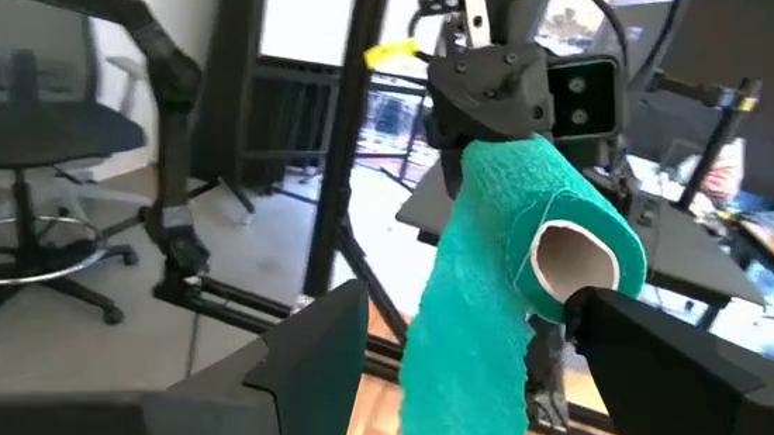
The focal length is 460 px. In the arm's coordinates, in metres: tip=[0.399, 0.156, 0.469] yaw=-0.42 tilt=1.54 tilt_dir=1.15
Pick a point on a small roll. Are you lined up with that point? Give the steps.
Small roll: at (538, 204)
Going straight down, the gripper lands at: (444, 387)
Offset right in the image ≈ 0.010 m
Offset up in the image ≈ 0.013 m
Image right, in the arm's axes = (cos(yaw), sin(yaw)) = (cos(-0.42), sin(-0.42)) = (0.913, -0.408)
Image up, in the arm's axes = (-sin(yaw), cos(yaw)) = (0.408, 0.913)
Move = offset right * image right + offset up * image up = 0.010 * (0.913, -0.408) + 0.013 * (0.408, 0.913) = (0.014, 0.008) m
New position = tip + move = (0.399, 0.156) + (0.014, 0.008) = (0.413, 0.164) m
Distance to move = sqrt(0.014^2 + 0.008^2) = 0.016 m
Lined up (within 0.02 m)? 0.016 < 0.02, so yes
